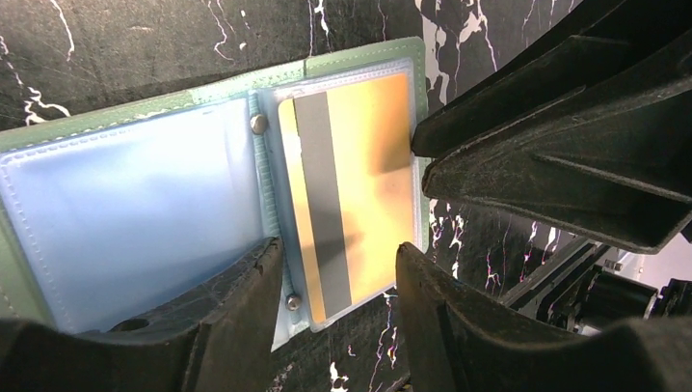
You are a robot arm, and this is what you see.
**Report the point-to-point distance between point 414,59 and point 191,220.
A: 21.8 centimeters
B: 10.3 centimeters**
B

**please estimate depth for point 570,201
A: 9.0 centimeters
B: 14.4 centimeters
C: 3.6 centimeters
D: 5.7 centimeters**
B

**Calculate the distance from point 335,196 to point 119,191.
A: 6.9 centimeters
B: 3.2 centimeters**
A

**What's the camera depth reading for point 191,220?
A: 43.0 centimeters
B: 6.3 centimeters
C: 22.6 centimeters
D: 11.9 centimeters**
D

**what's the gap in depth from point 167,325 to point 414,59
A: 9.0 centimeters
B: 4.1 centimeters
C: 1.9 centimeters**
A

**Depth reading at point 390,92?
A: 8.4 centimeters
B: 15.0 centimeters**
B

